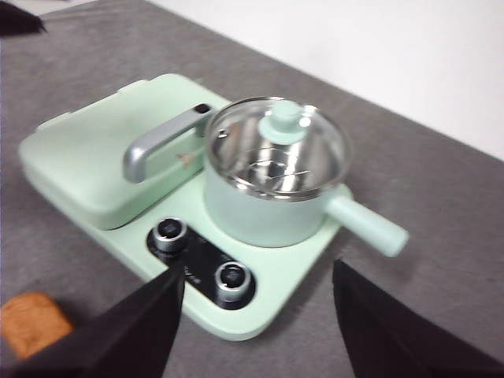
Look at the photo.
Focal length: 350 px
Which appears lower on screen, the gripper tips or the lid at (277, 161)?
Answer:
the gripper tips
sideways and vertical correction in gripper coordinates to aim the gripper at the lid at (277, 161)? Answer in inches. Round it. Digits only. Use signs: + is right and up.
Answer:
+1, -2
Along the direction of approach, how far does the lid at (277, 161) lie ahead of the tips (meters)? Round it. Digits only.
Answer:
0.32
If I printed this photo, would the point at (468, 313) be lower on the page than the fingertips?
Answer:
yes
